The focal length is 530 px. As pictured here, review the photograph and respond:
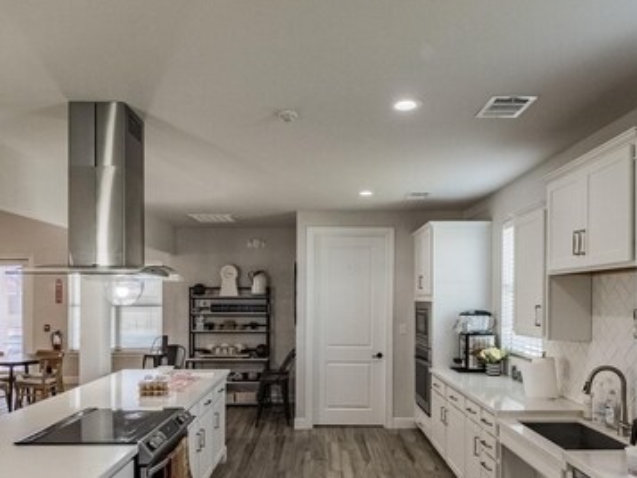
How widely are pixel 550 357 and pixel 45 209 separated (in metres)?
4.19

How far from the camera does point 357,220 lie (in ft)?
21.6

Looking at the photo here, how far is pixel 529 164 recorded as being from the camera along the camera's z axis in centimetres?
422

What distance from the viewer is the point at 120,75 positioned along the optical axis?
2654mm

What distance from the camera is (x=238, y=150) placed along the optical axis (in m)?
3.89

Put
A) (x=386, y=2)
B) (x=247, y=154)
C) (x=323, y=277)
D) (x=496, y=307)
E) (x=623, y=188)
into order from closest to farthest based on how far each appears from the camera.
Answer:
(x=386, y=2) < (x=623, y=188) < (x=247, y=154) < (x=496, y=307) < (x=323, y=277)

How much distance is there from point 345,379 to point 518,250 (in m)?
3.13

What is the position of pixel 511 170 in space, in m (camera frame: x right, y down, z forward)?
(1.61, -0.55, 4.39)

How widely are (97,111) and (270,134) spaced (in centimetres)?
102

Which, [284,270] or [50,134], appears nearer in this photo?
[50,134]

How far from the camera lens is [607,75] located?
253 centimetres

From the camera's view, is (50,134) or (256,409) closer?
(50,134)

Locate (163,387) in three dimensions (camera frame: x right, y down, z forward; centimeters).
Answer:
(-117, 114, 395)

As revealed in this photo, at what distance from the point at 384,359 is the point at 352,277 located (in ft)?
3.58

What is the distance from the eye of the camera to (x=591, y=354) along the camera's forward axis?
3.28 meters

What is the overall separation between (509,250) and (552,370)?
1.50 m

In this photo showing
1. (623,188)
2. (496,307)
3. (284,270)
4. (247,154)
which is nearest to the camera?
(623,188)

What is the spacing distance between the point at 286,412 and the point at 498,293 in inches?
134

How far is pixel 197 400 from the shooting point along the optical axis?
399cm

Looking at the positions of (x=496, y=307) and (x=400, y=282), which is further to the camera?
(x=400, y=282)

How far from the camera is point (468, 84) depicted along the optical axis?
2.66 metres

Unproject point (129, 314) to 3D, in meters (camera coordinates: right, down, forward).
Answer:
(-3.09, 1.29, 8.72)

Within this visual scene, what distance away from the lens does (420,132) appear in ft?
11.2
